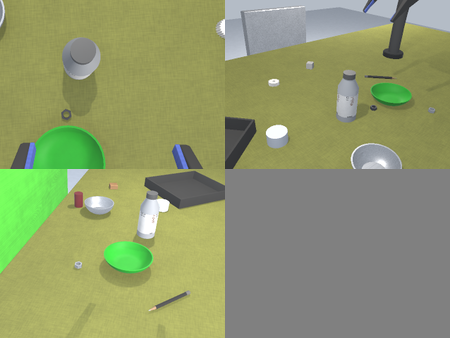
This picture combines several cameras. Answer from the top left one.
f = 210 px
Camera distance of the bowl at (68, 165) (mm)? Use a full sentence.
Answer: The distance between the lens and the bowl at (68, 165) is 352 mm.
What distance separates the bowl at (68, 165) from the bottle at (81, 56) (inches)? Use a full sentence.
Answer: Taking depth into account, the bowl at (68, 165) and the bottle at (81, 56) are 8.0 in apart.
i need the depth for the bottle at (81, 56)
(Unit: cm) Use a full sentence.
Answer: The camera is separated from the bottle at (81, 56) by 24.1 cm.
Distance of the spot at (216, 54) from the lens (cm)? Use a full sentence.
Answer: Measured from the camera, the spot at (216, 54) is 41.7 cm away.
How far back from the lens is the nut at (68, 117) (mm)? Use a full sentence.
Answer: In this image, the depth of the nut at (68, 117) is roughly 351 mm.
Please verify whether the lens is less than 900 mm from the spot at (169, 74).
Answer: yes
